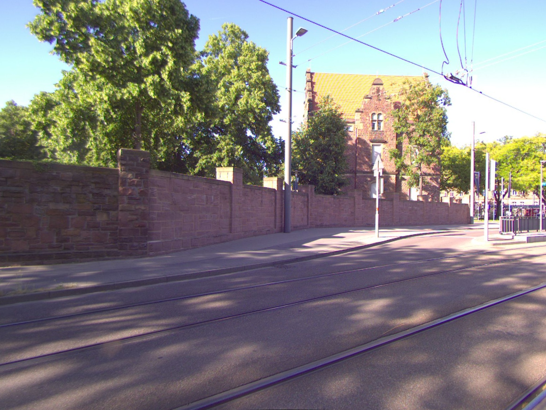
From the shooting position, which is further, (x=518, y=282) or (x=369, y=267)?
(x=369, y=267)

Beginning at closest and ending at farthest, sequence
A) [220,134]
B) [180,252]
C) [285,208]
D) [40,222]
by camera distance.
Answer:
[40,222] < [180,252] < [285,208] < [220,134]

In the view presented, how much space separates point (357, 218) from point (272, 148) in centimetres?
1390

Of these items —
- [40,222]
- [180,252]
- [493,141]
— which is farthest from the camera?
[493,141]

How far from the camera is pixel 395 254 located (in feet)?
35.3

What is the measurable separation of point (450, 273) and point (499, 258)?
3703mm

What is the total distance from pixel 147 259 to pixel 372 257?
6.37m

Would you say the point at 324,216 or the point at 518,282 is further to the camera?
the point at 324,216

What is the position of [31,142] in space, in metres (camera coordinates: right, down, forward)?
(-42.55, -10.49, 61.77)

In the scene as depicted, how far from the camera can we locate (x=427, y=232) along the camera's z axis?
2010cm

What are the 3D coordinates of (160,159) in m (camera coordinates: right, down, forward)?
(-12.24, -4.78, 37.43)

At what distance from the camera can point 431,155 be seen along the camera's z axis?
43440 millimetres

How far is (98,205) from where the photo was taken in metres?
8.80

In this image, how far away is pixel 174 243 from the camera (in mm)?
10181

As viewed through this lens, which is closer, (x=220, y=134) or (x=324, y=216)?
(x=324, y=216)

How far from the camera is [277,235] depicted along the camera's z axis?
47.3 ft

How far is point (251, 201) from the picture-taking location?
48.0 ft

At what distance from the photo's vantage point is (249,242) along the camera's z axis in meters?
11.9

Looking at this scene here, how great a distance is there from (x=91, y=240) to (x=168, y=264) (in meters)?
2.30

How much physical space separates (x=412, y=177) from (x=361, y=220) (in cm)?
1731

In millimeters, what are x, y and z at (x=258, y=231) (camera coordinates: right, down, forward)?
(-644, 1161, 15214)

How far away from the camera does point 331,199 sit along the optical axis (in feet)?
74.2

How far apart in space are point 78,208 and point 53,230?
2.36ft
